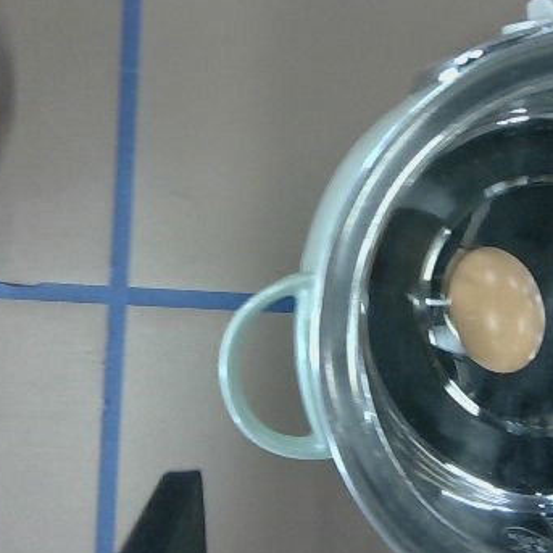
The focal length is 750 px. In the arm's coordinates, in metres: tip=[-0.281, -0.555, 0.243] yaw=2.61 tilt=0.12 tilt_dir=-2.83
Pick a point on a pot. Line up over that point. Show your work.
Pot: at (352, 384)
Going straight down, the gripper lands at: (374, 362)
Offset right in the image ≈ -0.010 m
Offset up in the image ≈ -0.007 m
Image right, in the arm's axes = (cos(yaw), sin(yaw)) = (cos(2.61), sin(2.61)) = (-0.862, 0.507)
Image up, in the arm's axes = (-sin(yaw), cos(yaw)) = (-0.507, -0.862)
Move = offset right * image right + offset up * image up = -0.010 * (-0.862, 0.507) + (-0.007) * (-0.507, -0.862) = (0.012, 0.001) m
Target = tip + move = (-0.281, -0.555) + (0.012, 0.001) = (-0.269, -0.554) m
Distance to move = sqrt(0.012^2 + 0.001^2) = 0.012 m
Lined up already (within 0.02 m)? 0.012 < 0.02, so yes
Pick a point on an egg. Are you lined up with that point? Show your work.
Egg: at (495, 308)
Going straight down, the gripper lands at: (374, 362)
Offset right in the image ≈ 0.058 m
Offset up in the image ≈ 0.012 m
Image right, in the arm's axes = (cos(yaw), sin(yaw)) = (cos(2.61), sin(2.61)) = (-0.862, 0.507)
Image up, in the arm's axes = (-sin(yaw), cos(yaw)) = (-0.507, -0.862)
Move = offset right * image right + offset up * image up = 0.058 * (-0.862, 0.507) + 0.012 * (-0.507, -0.862) = (-0.056, 0.019) m
Target = tip + move = (-0.281, -0.555) + (-0.056, 0.019) = (-0.337, -0.536) m
Distance to move = sqrt((-0.056)^2 + 0.019^2) = 0.059 m
Lined up (within 0.02 m)? 0.059 >= 0.02, so no
